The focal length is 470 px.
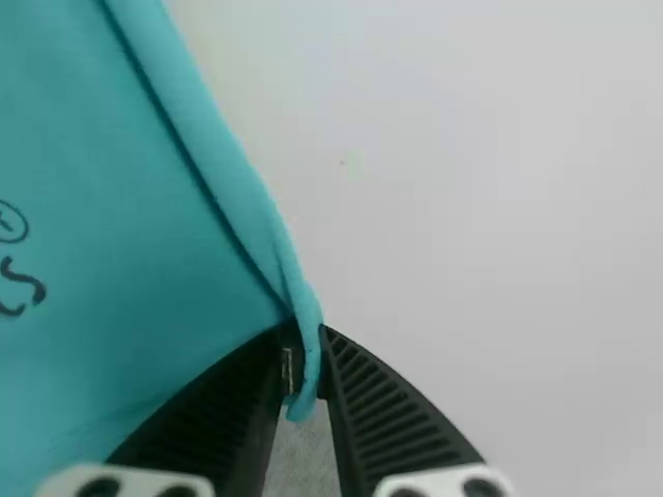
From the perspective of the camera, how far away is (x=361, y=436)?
0.288 feet

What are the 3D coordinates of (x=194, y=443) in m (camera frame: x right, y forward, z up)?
(-0.026, 0.083, -0.035)

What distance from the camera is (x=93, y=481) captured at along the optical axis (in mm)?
70

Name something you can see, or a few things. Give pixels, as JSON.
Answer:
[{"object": "teal shirt", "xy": [124, 259]}]

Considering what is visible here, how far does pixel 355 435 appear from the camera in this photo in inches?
3.47

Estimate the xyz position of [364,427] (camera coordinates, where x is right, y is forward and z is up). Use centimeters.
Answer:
(0.4, 9.0, -3.4)

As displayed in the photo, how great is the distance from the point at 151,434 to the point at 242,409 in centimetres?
1.8

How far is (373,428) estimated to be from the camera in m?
0.090

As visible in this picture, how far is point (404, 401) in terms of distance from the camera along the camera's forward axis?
0.096 m

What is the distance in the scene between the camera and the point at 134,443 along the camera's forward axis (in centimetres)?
8.0

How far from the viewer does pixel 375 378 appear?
0.103 metres

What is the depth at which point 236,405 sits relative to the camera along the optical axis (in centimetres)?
9.5
